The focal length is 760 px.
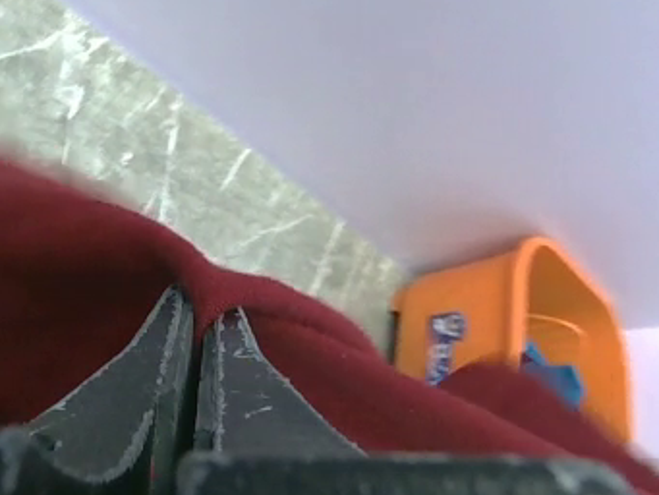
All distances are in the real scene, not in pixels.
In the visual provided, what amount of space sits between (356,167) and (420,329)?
7.68 inches

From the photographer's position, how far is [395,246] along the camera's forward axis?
33.99 inches

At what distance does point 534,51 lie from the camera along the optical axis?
58.6 cm

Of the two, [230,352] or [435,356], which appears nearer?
[230,352]

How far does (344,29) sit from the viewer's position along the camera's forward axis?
586mm

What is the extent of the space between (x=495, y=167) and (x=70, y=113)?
385mm

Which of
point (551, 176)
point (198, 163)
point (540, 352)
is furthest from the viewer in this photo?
point (540, 352)

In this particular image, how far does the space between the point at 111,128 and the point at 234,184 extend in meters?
0.143

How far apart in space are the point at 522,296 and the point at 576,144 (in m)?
0.157

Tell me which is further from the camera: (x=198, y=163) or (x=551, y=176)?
(x=551, y=176)

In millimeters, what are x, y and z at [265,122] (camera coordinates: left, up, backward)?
(60, 116, -695)

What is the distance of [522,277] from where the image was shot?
75.8 cm

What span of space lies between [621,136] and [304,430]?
63.9cm

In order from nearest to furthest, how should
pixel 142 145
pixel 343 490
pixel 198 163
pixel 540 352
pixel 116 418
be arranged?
pixel 343 490
pixel 116 418
pixel 142 145
pixel 198 163
pixel 540 352

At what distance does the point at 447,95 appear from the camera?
640 millimetres

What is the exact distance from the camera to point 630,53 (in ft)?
1.894

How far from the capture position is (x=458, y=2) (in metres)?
0.551

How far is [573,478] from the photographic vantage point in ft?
0.114

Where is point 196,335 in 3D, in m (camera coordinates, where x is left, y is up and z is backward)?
(0.021, -0.014, -0.118)

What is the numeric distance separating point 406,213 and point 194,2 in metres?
0.332

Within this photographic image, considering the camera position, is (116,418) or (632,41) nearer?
(116,418)

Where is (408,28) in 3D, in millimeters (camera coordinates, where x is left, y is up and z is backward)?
(-59, 167, -579)

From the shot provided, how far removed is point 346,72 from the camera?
2.059 feet
